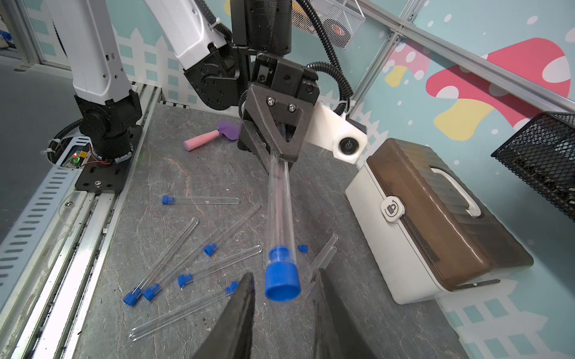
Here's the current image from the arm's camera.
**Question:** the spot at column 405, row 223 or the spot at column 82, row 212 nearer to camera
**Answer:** spot at column 82, row 212

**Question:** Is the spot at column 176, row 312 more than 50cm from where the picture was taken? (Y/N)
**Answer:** N

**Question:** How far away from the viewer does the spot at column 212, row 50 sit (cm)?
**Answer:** 25.2

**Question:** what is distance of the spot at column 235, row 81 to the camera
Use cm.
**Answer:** 26.5

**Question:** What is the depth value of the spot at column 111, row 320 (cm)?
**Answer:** 28.2

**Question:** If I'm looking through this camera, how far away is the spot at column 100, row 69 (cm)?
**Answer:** 30.8

